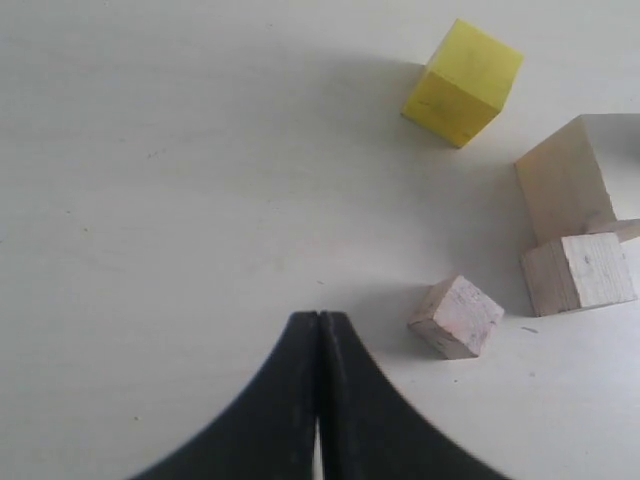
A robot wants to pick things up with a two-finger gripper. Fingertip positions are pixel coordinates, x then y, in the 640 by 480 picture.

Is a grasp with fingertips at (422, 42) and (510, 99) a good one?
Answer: Yes

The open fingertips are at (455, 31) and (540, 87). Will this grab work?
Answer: No

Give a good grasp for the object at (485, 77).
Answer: [[415, 60], [503, 111]]

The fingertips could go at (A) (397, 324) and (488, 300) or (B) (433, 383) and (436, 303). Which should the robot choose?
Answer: A

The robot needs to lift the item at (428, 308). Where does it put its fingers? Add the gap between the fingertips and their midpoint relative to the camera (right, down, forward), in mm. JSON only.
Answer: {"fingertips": [[429, 372], [464, 274]], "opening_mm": 78, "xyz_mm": [92, 74, 354]}

